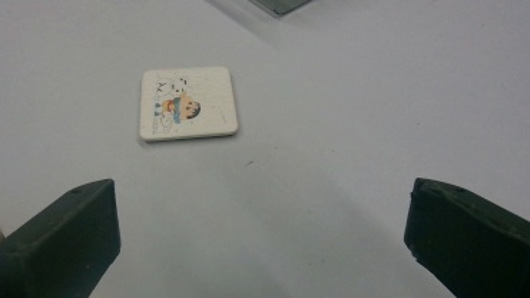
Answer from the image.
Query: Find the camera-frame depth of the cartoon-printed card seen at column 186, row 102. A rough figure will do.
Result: Roughly 8 in.
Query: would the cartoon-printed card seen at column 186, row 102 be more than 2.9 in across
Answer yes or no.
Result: No.
